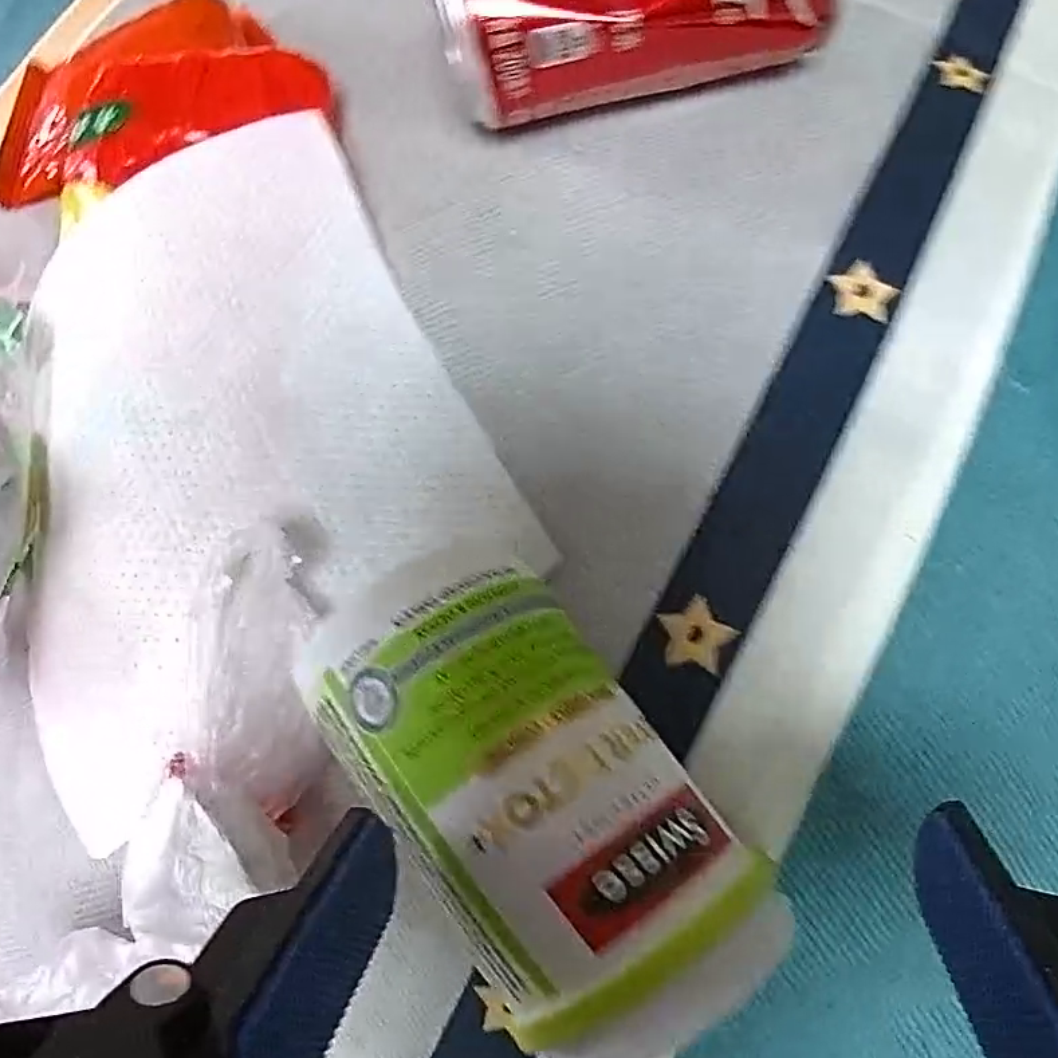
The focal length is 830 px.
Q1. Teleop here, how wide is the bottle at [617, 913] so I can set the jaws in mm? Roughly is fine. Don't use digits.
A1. forty-three millimetres

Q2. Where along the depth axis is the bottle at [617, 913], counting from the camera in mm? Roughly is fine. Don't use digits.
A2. one hundred eighteen millimetres

